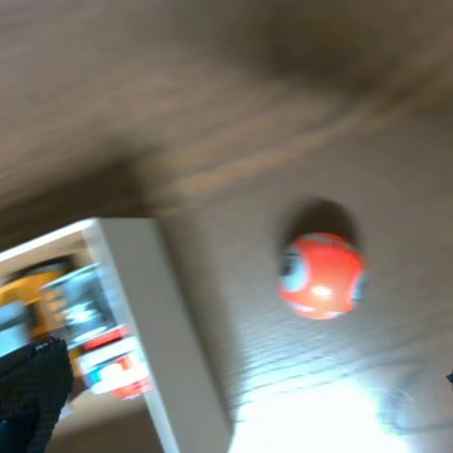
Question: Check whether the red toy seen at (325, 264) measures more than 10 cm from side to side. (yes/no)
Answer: No.

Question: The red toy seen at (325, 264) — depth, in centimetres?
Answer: 25.9 cm.

